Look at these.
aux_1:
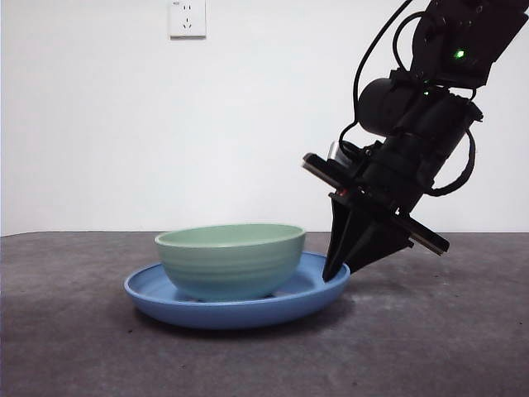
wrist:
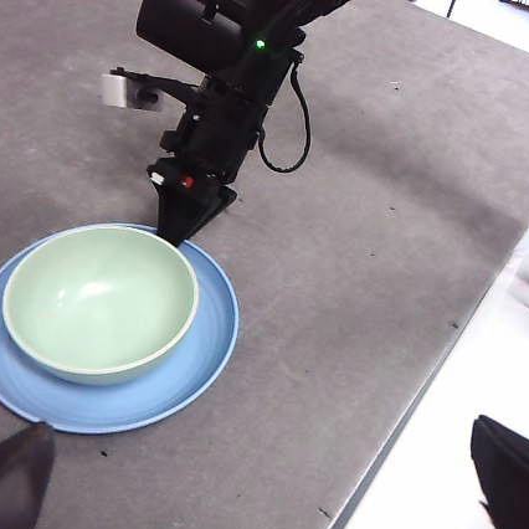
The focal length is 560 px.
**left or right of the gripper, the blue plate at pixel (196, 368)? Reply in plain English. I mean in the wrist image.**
The blue plate at pixel (196, 368) is positioned to the gripper's left.

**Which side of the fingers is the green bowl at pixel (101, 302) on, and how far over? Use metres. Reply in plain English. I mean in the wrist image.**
For the fingers to line up with the green bowl at pixel (101, 302), the hand should shift 0.141 m to the left.

